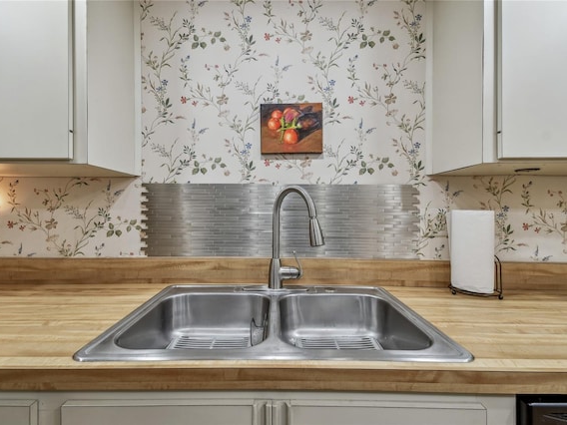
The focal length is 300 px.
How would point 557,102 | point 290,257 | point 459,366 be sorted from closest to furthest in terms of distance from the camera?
point 459,366, point 557,102, point 290,257

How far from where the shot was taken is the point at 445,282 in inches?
51.3

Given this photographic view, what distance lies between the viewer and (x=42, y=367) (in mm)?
621

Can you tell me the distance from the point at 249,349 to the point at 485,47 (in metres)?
1.13

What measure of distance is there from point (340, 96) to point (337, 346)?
1.01 meters

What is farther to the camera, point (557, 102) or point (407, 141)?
point (407, 141)

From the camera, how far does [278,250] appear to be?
1.19 metres

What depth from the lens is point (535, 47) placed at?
96 cm

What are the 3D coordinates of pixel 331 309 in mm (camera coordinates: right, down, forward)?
(186, 376, 1185)

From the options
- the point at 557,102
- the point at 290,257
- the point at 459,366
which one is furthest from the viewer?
the point at 290,257

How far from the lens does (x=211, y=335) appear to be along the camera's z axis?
114 centimetres

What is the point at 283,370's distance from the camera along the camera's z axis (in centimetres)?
64

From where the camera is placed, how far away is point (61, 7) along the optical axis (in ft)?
3.03

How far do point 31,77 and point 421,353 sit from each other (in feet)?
4.41

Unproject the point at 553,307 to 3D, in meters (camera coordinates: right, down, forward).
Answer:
(0.91, 0.32, 1.06)

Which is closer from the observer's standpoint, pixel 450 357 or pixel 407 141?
pixel 450 357

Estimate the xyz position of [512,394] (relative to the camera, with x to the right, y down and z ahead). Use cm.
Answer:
(48, 38, 65)

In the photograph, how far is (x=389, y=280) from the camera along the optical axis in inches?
51.5

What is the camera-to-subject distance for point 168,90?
4.35ft

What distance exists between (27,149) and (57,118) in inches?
5.4

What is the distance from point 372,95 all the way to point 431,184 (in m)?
0.46

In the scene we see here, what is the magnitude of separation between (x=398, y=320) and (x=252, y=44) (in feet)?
4.11
